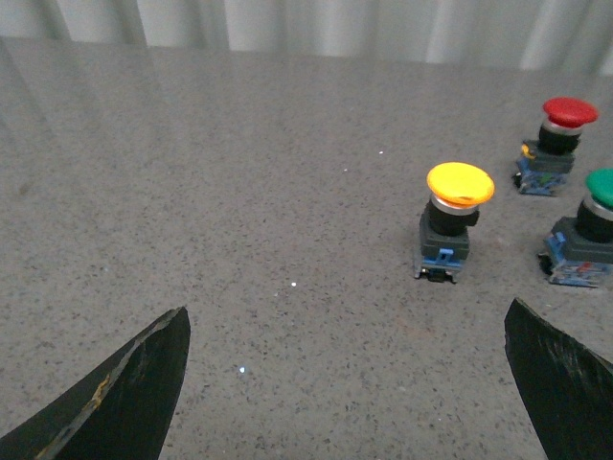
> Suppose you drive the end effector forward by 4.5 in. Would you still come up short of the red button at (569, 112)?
Yes.
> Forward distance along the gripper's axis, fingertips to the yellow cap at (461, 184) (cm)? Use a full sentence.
Only counting the approach direction, the yellow cap at (461, 184) is forward of the fingertip plane by 13.1 cm.
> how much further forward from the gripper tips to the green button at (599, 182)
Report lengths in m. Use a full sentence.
In the gripper's forward direction, the gap from the tips to the green button at (599, 182) measures 0.131 m.
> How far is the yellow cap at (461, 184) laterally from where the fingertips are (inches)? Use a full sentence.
Compared with the fingertips, the yellow cap at (461, 184) sits off to the side by 3.2 in to the right.
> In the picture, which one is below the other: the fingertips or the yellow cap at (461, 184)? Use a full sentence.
The fingertips appear below the yellow cap at (461, 184) in the picture.
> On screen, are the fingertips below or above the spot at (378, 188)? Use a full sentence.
The fingertips appear below the spot at (378, 188) in the picture.
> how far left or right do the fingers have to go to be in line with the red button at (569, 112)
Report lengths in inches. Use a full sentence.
Compared with the fingertips, the red button at (569, 112) sits off to the side by 7.7 in to the right.
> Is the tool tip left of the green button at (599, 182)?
Yes.
